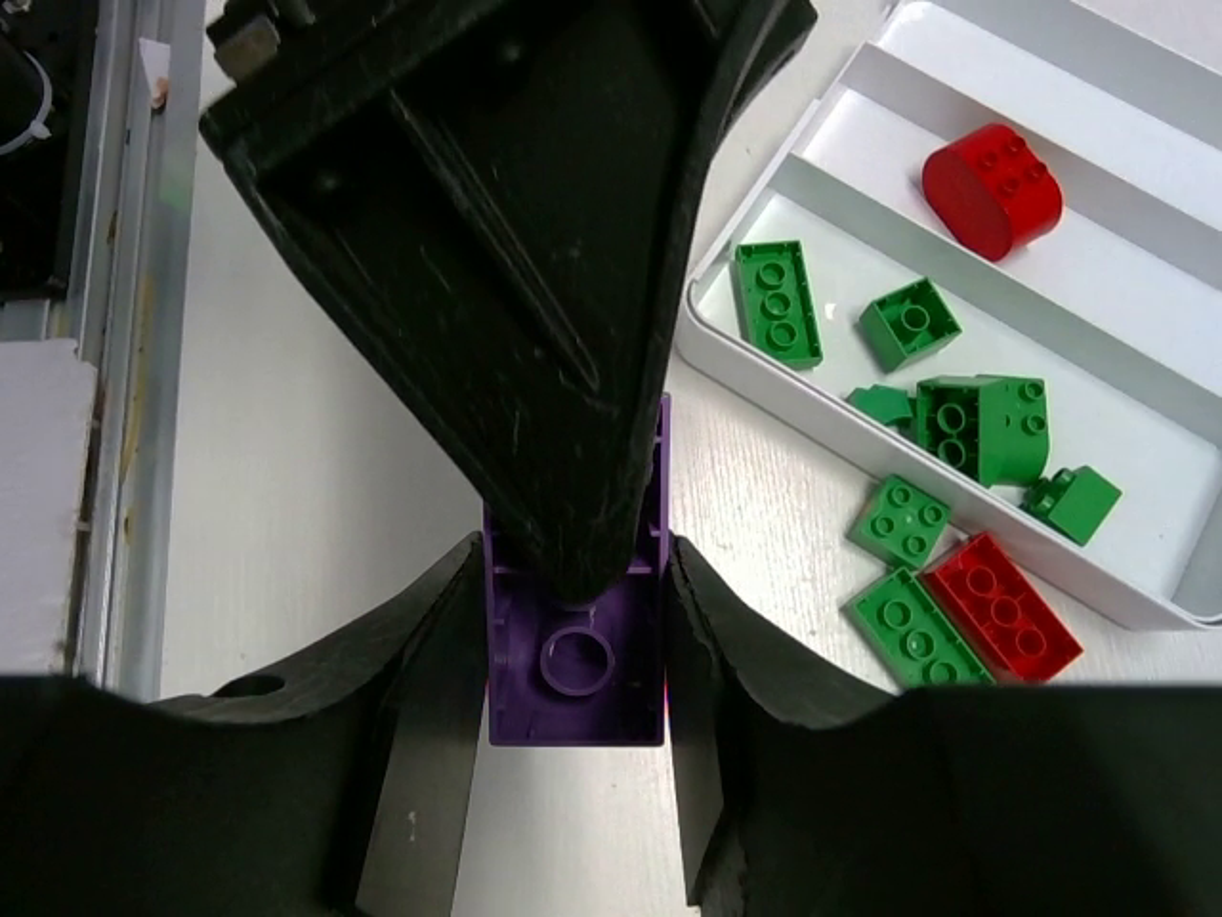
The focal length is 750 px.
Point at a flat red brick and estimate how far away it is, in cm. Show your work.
Location: (1003, 608)
Endpoints: (969, 641), (1034, 588)
Size in the image = √((1034 − 969)² + (641 − 588)²) = 84 px
Actual size ≈ 3.6 cm
Distance = focal length × actual size ÷ size in the image = 750 × 3.6 ÷ 84 = 32.1 cm
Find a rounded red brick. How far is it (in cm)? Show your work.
Location: (991, 188)
Endpoints: (957, 140), (1026, 243)
Size in the image = √((1026 − 957)² + (243 − 140)²) = 124 px
Actual size ≈ 5.9 cm
Distance = focal length × actual size ÷ size in the image = 750 × 5.9 ÷ 124 = 35.7 cm
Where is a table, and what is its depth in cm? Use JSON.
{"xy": [285, 478], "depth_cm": 35.1}
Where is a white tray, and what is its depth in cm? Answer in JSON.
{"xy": [766, 377], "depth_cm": 33.2}
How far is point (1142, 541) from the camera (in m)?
0.345
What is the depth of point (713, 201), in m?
0.391
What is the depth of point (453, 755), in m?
0.106
